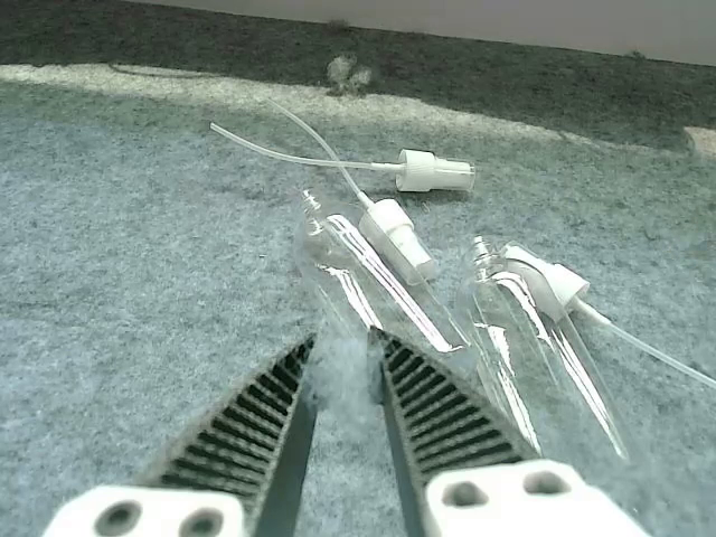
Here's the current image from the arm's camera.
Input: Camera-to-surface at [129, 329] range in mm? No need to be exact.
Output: 216
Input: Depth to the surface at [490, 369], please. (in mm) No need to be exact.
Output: 218
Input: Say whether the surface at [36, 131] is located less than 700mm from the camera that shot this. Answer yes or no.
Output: Yes
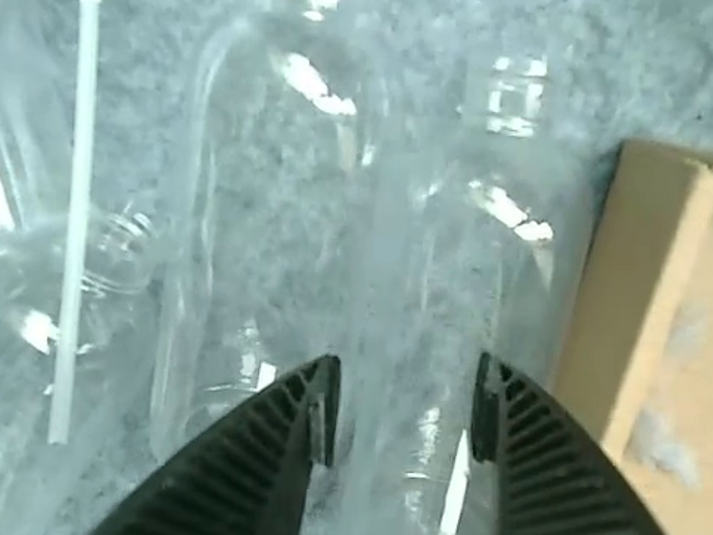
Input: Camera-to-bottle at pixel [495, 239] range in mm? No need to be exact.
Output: 156
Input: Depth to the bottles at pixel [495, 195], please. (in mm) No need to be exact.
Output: 152
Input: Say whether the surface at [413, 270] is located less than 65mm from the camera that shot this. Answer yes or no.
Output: No
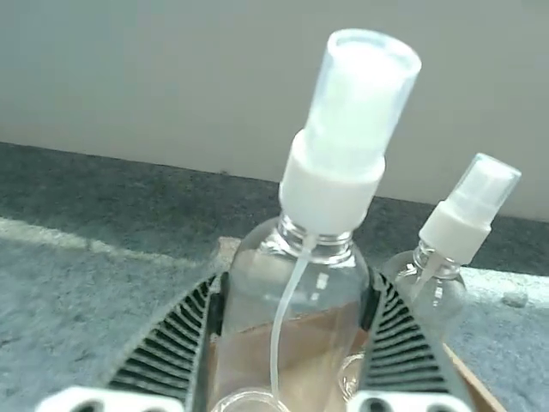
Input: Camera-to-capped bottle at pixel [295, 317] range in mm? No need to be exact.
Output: 101
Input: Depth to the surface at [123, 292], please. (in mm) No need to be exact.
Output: 250
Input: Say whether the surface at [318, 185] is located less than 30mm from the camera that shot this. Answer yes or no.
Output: No
